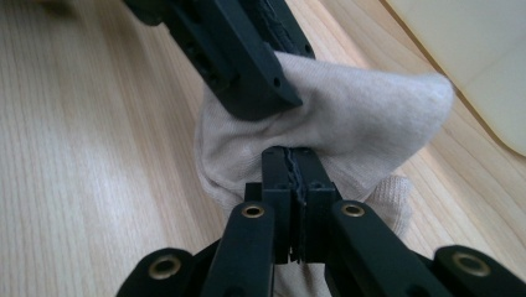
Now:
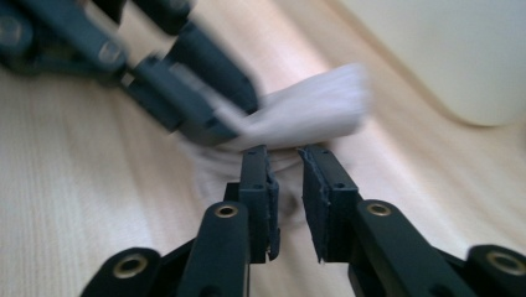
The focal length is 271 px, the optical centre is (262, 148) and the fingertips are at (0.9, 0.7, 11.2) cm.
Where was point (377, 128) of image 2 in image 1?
[427, 152]
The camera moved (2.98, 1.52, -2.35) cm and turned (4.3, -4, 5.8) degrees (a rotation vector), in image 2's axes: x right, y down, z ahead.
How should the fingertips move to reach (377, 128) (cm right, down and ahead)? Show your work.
In image 1: (427, 152)
Lens distortion: small
Without the rotation = (427, 152) rotated by (-4.3, 4, -5.8) degrees = (455, 155)
Disparity in x = 455 − 377 = 78 px
Pixels from centre = 455 − 262 = 193 px
Depth = (focal length × move right − pixels from centre × move ahead) ÷ disparity = (271 × 2.98 − 193 × (-2.35)) ÷ 78 = (807.58 − (-453.55)) ÷ 78 = 1261.13 ÷ 78 = 16.2 cm
Right of the camera = (x − centre x) × depth ÷ focal length = (377 − 262) × 16.2 ÷ 271 = 6.9 cm
Down from the camera = (y − centre y) × depth ÷ focal length = (128 − 148) × 16.2 ÷ 271 = -1.2 cm
From the fingertips = (right, down, depth) − fingertips = (6.9, -1.2, 16.2) − (0.9, 0.7, 11.2) = (6.0, -1.9, 5.0) cm
Would closing now pinch that exact spot? no
